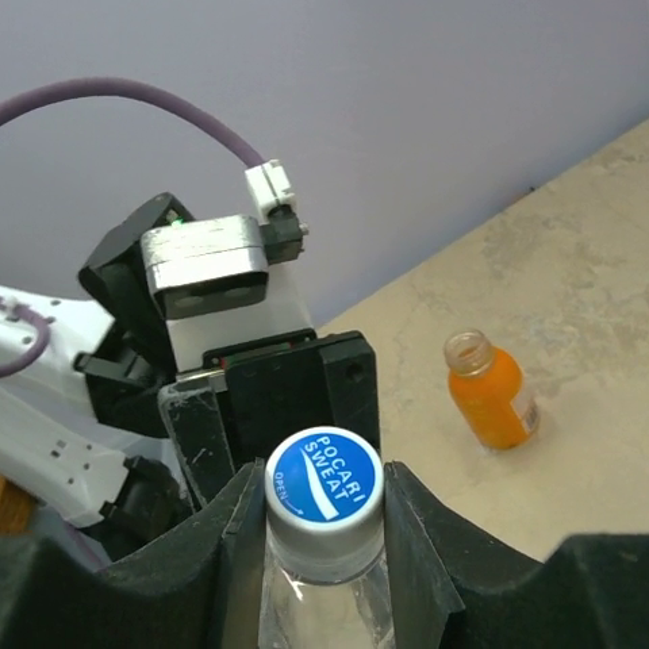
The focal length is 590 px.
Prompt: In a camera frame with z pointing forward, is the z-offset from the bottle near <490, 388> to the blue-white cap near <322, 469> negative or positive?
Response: negative

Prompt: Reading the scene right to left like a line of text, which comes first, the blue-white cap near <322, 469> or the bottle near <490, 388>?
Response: the bottle

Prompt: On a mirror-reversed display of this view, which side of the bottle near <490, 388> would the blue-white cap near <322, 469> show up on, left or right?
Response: right

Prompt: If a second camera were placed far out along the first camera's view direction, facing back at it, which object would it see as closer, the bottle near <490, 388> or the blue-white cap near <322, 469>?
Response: the bottle

